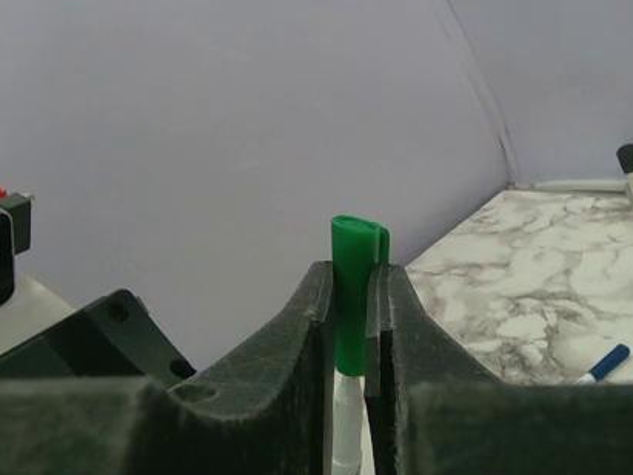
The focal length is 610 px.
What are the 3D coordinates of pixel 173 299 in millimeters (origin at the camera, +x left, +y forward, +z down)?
(169, 752, 73)

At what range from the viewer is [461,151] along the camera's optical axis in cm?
90.7

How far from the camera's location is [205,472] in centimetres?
3.8

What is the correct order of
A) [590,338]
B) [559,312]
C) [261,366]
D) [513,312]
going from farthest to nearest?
[513,312]
[559,312]
[590,338]
[261,366]

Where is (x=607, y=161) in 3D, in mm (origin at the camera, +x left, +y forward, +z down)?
(-391, 773, -102)

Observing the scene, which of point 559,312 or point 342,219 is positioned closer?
point 342,219

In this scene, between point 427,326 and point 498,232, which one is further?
point 498,232

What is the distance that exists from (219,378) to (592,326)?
54.8 cm

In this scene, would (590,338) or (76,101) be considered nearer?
(590,338)

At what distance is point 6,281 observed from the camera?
0.229 meters

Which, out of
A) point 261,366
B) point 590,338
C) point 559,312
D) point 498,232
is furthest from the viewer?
point 498,232

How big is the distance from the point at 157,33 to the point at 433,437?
73.7cm

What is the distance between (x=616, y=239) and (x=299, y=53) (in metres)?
0.451

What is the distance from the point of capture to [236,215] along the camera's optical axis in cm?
77.1

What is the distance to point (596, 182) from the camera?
791mm

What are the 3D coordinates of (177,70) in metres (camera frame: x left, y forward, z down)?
(0.161, 0.718, -0.196)

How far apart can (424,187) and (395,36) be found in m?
0.221

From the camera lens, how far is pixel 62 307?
24.3 cm

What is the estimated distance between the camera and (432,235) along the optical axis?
2.965ft

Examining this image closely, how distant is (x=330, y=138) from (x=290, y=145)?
0.192ft

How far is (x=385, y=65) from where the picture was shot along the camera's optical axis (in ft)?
2.732

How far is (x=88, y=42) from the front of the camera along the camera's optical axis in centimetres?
67.4

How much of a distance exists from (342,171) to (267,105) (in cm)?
13.7
